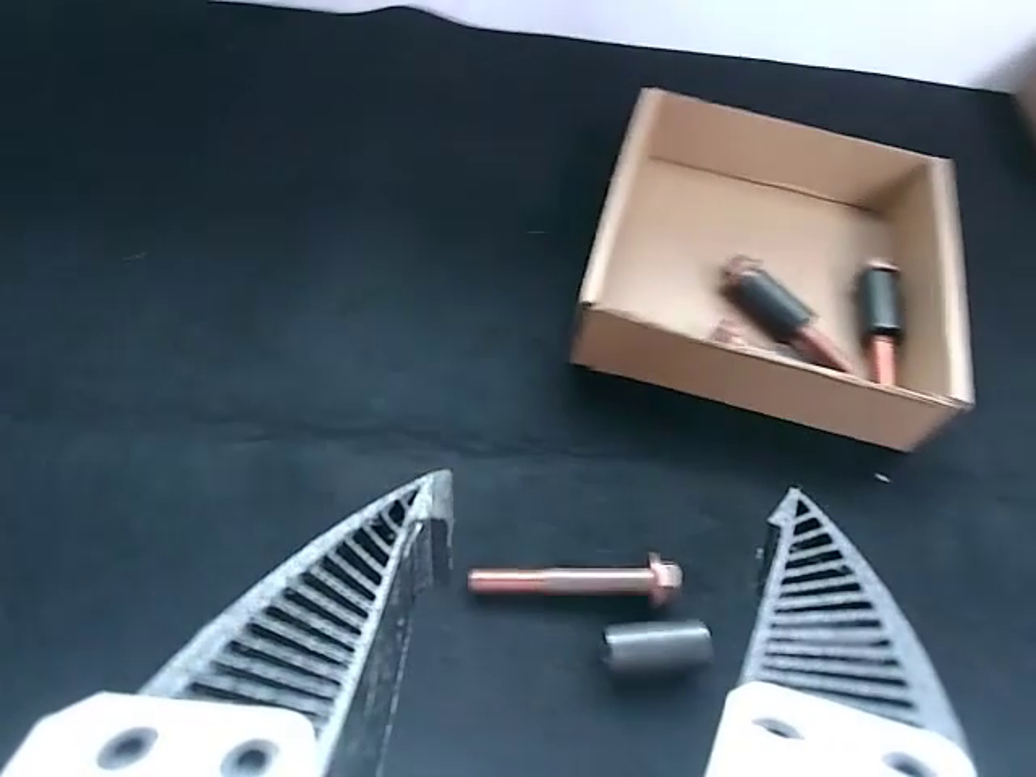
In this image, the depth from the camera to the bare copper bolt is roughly 259 millimeters.
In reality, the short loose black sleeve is 16 millimeters wide.
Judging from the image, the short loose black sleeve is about 35 millimeters long.
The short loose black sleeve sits 241 millimeters from the camera.
